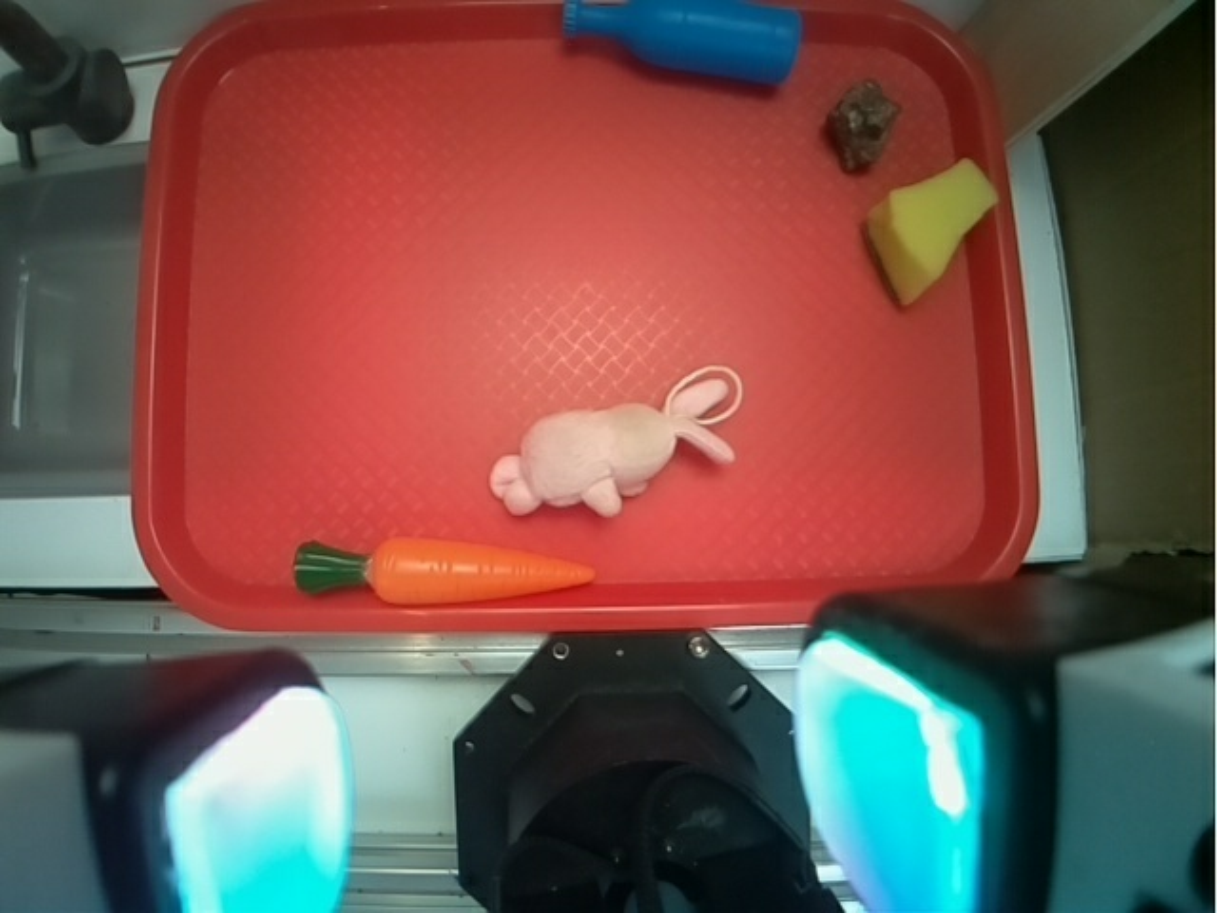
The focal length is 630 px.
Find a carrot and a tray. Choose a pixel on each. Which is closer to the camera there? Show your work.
Carrot: pixel (442, 565), depth ~ 25.9 cm
Tray: pixel (571, 193), depth ~ 29.4 cm
Comparison: 25.9 < 29.4
Closer: carrot
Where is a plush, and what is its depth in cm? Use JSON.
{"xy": [599, 451], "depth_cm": 25.1}
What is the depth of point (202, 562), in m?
0.273
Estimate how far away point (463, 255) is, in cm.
29.1
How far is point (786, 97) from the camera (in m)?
0.299
